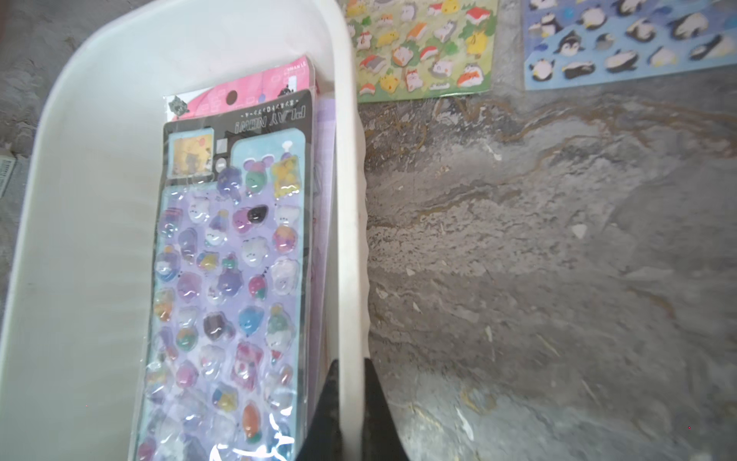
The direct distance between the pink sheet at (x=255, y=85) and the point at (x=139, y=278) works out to 11.4 centimetres.
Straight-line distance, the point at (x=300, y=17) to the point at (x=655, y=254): 17.0 centimetres.
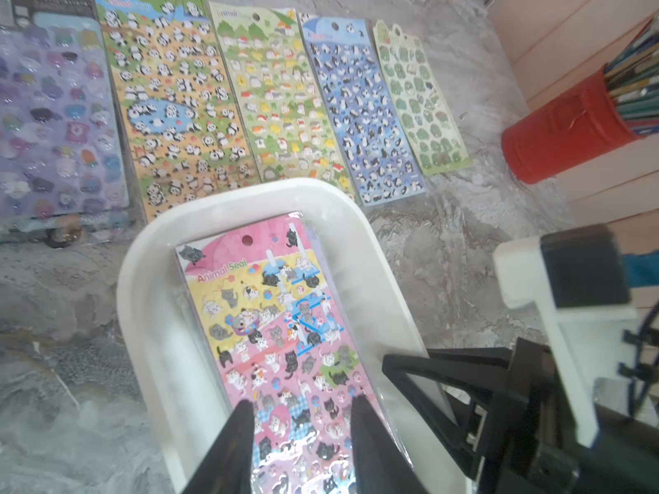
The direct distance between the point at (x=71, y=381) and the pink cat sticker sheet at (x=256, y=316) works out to 12.2 centimetres.
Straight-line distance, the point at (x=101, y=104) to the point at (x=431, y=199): 33.3 centimetres.
